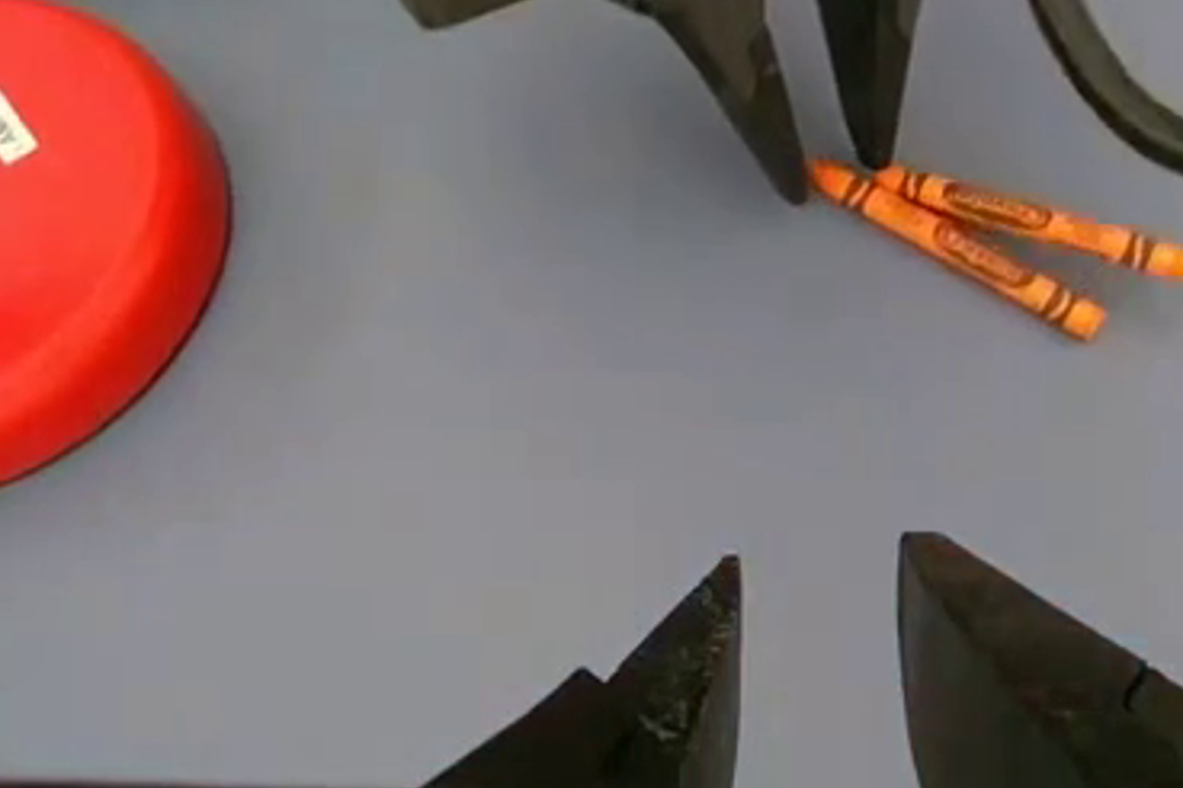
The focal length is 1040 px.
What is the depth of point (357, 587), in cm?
24.2
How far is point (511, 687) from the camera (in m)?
0.233
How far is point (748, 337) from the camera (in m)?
0.267
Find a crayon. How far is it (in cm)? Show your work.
Position in the image: (854, 193)
Edge pixels: (813, 167), (1097, 328)
Size in the image = √((1097 - 813)² + (328 - 167)²) = 326 px
True size ≈ 8.6 cm
Depth = focal length × true size / size in the image = 1040 × 8.6 / 326 = 27.4 cm
